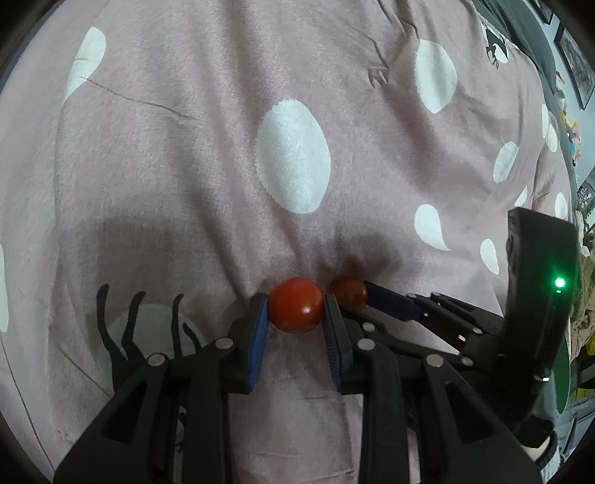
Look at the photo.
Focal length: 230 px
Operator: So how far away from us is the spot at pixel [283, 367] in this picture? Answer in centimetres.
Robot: Roughly 13.6 cm from the viewpoint.
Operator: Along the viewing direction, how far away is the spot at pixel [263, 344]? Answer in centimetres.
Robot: Roughly 9.5 cm.
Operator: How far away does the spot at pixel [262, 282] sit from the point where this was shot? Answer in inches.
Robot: That's 5.3 in.
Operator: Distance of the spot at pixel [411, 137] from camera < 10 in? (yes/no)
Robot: Yes
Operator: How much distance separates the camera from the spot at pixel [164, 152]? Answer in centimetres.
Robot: I'd say 9.6 cm.
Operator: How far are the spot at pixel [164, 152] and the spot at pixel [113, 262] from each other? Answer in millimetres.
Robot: It's about 61 mm.
